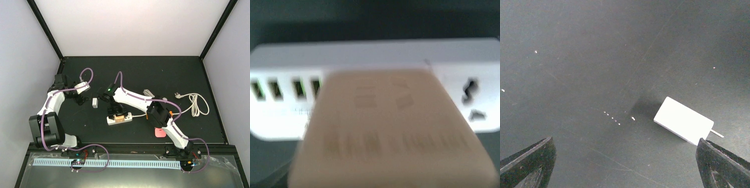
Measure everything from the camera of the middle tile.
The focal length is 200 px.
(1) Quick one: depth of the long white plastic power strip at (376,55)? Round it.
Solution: 10cm
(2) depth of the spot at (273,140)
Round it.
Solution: 17cm
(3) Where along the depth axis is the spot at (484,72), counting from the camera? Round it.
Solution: 10cm
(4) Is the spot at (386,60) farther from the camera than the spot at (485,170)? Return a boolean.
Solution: true
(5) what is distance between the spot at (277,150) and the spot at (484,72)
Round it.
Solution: 17cm
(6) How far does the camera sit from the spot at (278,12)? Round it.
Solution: 11cm
